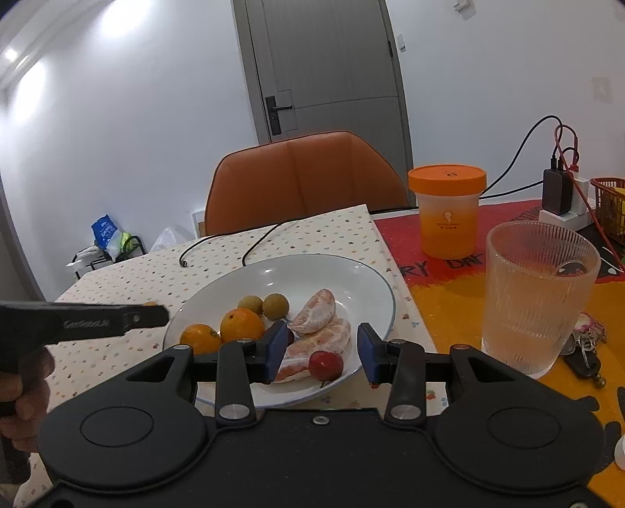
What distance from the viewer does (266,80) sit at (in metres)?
1.373

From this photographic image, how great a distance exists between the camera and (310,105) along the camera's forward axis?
1453 millimetres

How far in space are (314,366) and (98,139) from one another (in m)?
2.107

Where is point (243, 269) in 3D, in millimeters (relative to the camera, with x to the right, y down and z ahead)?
(-87, 13, 316)

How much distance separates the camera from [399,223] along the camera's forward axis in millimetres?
462

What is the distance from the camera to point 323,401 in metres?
0.190

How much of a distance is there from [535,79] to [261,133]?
1369 mm

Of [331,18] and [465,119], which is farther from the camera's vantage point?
[331,18]

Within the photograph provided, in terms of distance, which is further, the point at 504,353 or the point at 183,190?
the point at 183,190

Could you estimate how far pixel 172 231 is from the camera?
5.148ft

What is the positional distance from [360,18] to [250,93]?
77.4 cm

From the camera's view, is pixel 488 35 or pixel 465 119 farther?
pixel 465 119

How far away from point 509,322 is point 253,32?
176.5 cm

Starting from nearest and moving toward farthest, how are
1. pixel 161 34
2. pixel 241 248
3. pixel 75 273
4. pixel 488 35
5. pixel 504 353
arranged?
pixel 504 353, pixel 241 248, pixel 488 35, pixel 161 34, pixel 75 273

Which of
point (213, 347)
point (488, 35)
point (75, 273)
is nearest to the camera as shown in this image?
point (213, 347)

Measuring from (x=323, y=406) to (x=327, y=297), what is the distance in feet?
0.320

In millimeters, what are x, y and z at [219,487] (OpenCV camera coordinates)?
(-17, 38, 35)

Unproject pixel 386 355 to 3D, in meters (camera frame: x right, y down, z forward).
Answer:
(0.023, 0.033, 0.095)

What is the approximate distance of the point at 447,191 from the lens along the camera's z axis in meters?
0.292

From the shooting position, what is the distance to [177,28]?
117.3 centimetres

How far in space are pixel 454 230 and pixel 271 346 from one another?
286mm

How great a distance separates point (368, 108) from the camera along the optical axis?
146.9 centimetres

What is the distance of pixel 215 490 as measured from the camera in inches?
1.34
